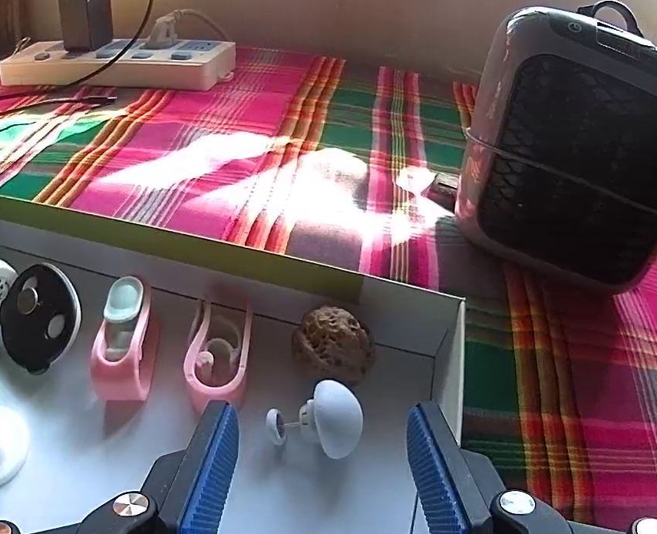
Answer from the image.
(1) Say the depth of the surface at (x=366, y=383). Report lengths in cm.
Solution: About 17.8 centimetres
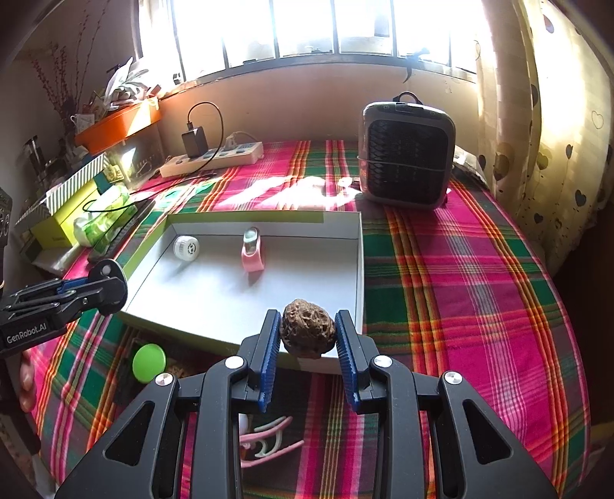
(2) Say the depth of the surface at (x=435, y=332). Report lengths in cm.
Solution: About 16.7 centimetres
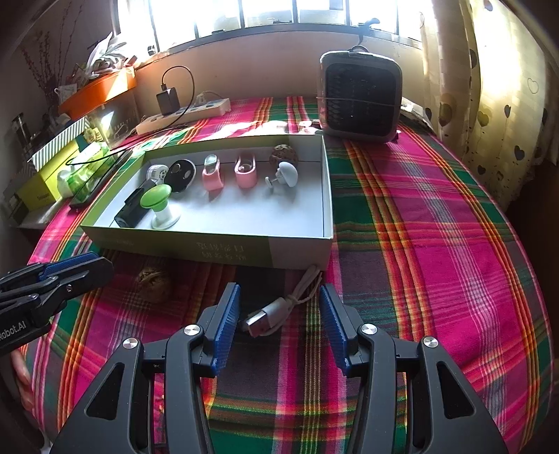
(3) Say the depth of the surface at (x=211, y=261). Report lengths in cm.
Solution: About 15.7 centimetres
